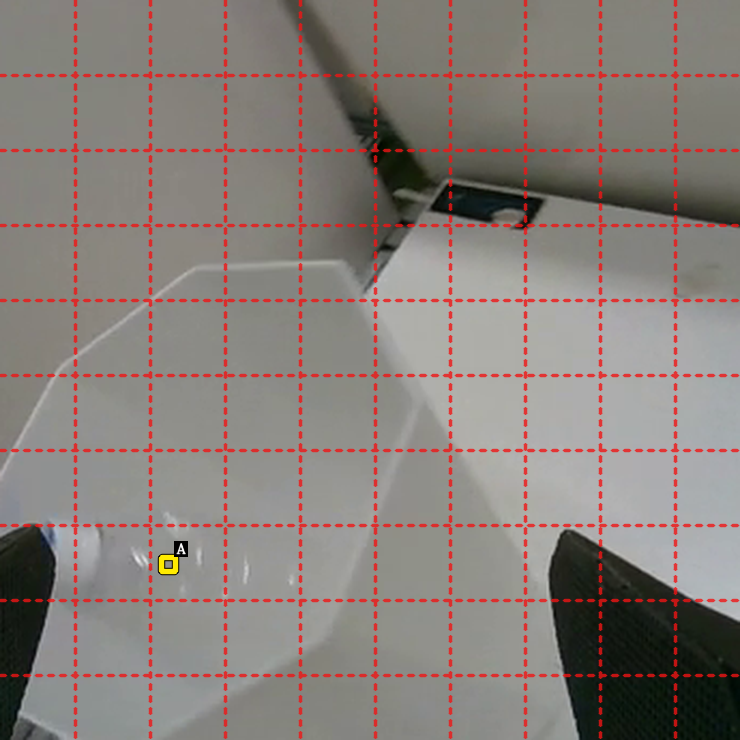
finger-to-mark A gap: 0.318m
